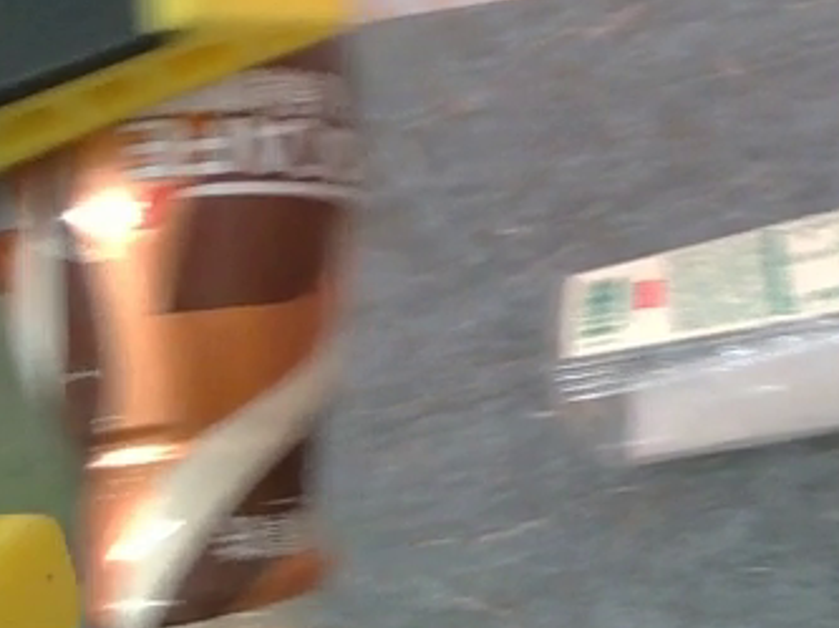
Along the approach axis only, how far from the fingertips to the held bottle at (200, 356)? Answer: 2.0 inches
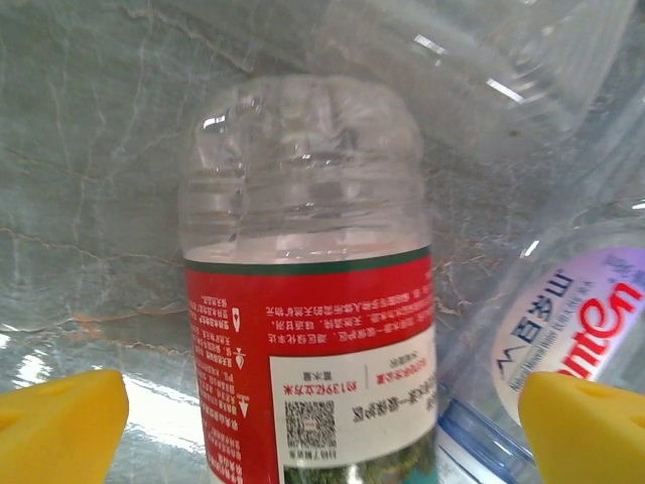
Along the approach axis only, how far from the fingertips to the purple-labelled bottle at (590, 313)? Answer: 1.0 inches
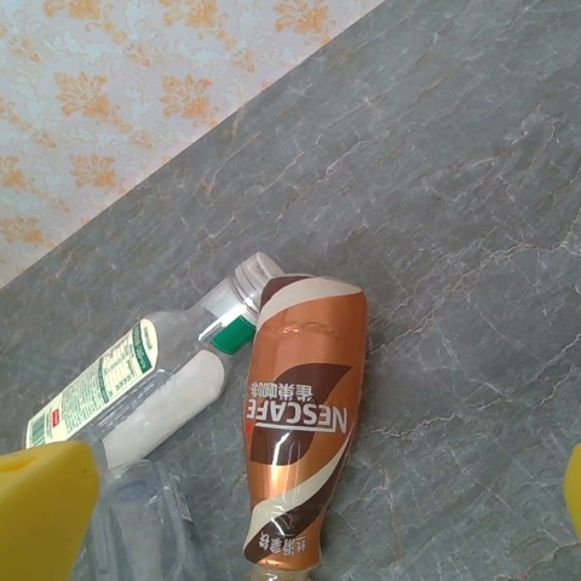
Along the approach axis only, how far from the fingertips to the white-green label at (119, 385)? Answer: 6.2 inches
